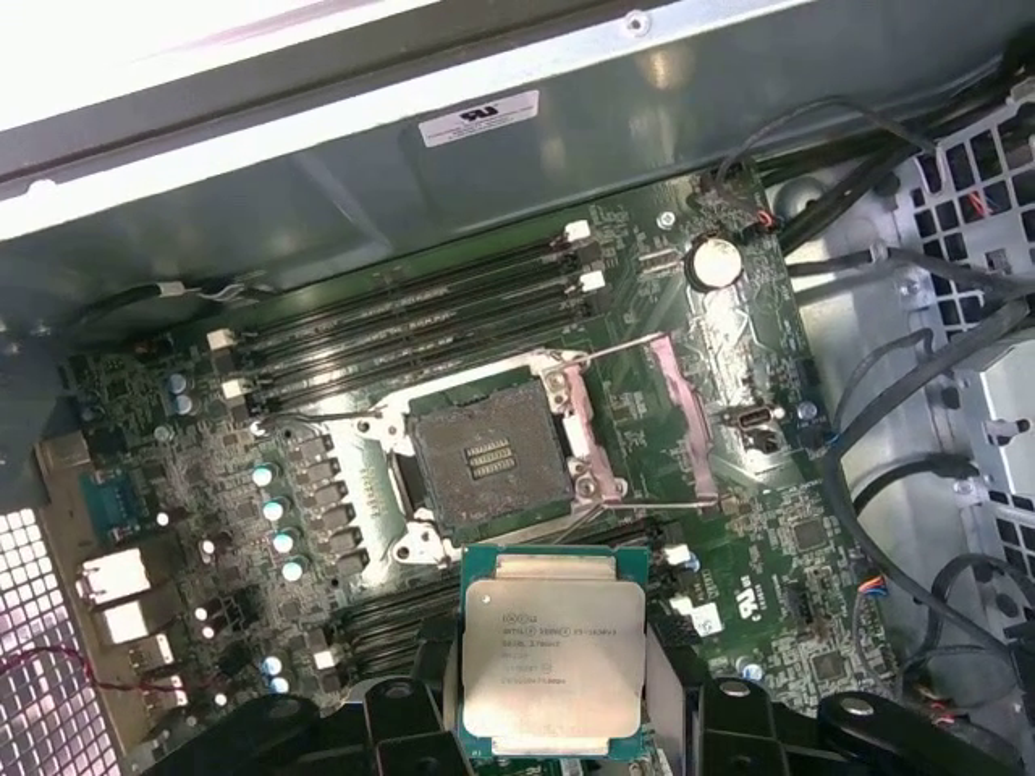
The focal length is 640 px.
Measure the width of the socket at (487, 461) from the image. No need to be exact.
6 cm
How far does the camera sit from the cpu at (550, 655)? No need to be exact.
15 cm
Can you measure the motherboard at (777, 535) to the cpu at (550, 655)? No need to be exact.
17 cm
